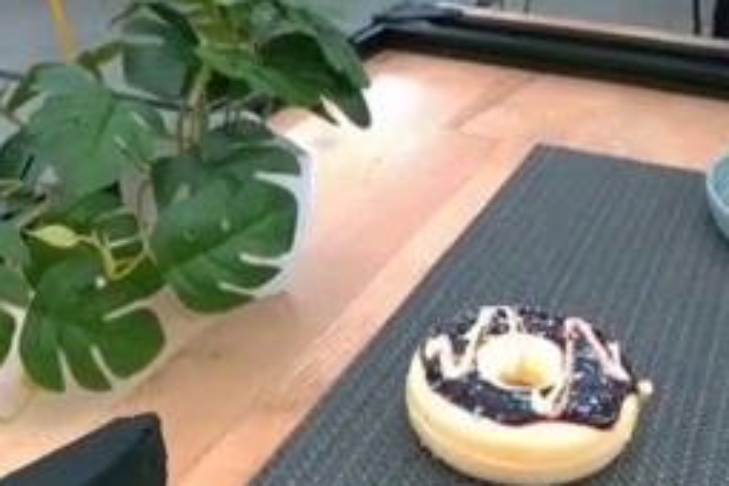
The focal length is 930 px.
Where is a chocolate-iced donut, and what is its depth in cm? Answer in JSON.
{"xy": [527, 395], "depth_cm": 31.7}
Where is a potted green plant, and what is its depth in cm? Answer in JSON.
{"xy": [144, 175], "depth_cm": 34.9}
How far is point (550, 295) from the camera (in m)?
0.433
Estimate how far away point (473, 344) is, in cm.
34.0
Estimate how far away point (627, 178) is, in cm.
55.4
